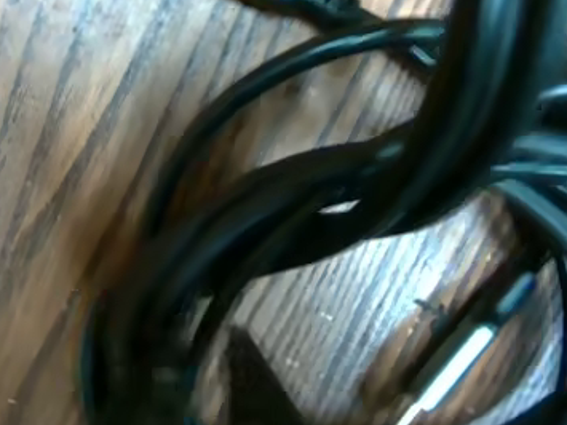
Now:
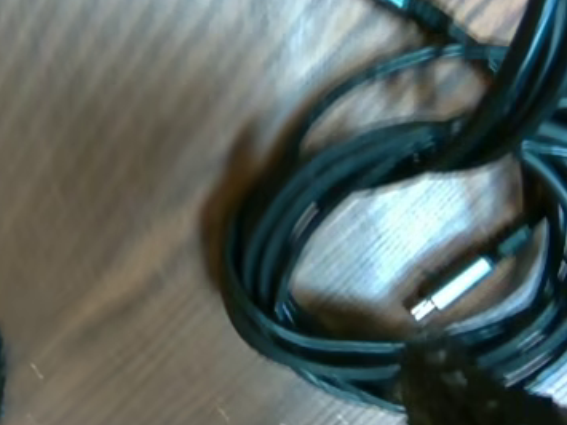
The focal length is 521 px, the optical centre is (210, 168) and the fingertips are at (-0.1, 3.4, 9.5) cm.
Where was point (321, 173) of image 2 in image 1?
[185, 256]
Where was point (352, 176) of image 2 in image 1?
[234, 253]
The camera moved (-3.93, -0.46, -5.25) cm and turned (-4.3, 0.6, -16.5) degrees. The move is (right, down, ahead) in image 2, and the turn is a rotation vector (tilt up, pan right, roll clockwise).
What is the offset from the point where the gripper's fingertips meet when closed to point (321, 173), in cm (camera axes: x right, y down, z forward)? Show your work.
In image 1: (185, 256)
Lens distortion: small
Without the rotation = (185, 256) rotated by (4.3, -0.6, 16.5) degrees = (162, 205)
Parallax in x = 162 − 321 = -159 px
Pixels from centre = 162 − 210 = -48 px
Depth = (focal length × move right − pixels from centre × move ahead) ÷ parallax = (521 × (-3.93) − (-48) × (-5.25)) ÷ (-159) = (-2047.53 − 252) ÷ (-159) = -2299.53 ÷ (-159) = 14.5 cm
Right of the camera = (x − centre x) × depth ÷ focal length = (321 − 210) × 14.5 ÷ 521 = 3.1 cm
Down from the camera = (y − centre y) × depth ÷ focal length = (173 − 168) × 14.5 ÷ 521 = 0.1 cm
Offset = (right, down, depth) − fingertips = (3.1, 0.1, 14.5) − (-0.1, 3.4, 9.5) = (3.2, -3.3, 5.0) cm
Between the fingers? no
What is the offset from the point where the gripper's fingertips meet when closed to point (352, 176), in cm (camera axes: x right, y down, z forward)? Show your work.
In image 1: (234, 253)
Lens distortion: small
Without the rotation = (234, 253) rotated by (4.3, -0.6, 16.5) degrees = (209, 216)
Parallax in x = 209 − 352 = -143 px
Pixels from centre = 209 − 210 = -1 px
Depth = (focal length × move right − pixels from centre × move ahead) ÷ parallax = (521 × (-3.93) − (-1) × (-5.25)) ÷ (-143) = (-2047.53 − 5.25) ÷ (-143) = -2052.78 ÷ (-143) = 14.4 cm
Right of the camera = (x − centre x) × depth ÷ focal length = (352 − 210) × 14.4 ÷ 521 = 3.9 cm
Down from the camera = (y − centre y) × depth ÷ focal length = (176 − 168) × 14.4 ÷ 521 = 0.2 cm
Offset = (right, down, depth) − fingertips = (3.9, 0.2, 14.4) − (-0.1, 3.4, 9.5) = (4.0, -3.2, 4.9) cm
Between the fingers? no
